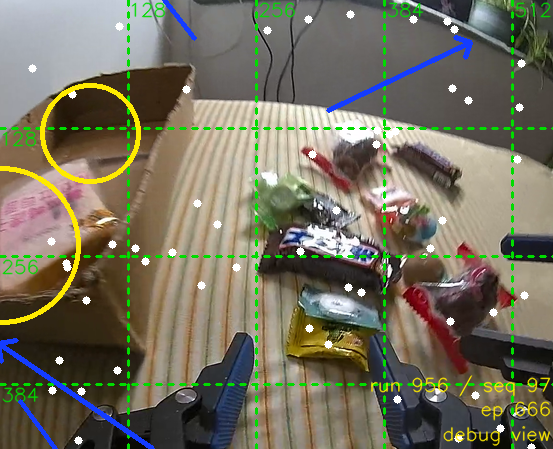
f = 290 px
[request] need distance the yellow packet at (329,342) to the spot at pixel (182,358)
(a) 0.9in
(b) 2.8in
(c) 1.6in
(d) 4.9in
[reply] b
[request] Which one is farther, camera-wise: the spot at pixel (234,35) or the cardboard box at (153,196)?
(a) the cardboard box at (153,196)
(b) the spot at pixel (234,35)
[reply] b
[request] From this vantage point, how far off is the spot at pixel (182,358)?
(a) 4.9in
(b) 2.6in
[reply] a
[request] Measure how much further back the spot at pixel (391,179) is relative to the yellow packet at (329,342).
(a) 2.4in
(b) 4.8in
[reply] b
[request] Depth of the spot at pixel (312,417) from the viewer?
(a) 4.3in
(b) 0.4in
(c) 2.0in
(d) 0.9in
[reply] a
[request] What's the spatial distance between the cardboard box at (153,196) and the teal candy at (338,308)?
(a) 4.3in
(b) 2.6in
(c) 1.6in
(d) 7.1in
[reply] a
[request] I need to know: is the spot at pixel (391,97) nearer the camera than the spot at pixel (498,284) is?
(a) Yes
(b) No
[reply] b
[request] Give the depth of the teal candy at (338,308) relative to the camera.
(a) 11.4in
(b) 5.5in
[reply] b
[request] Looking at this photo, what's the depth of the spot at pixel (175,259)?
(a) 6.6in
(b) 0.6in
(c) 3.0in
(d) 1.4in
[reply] a
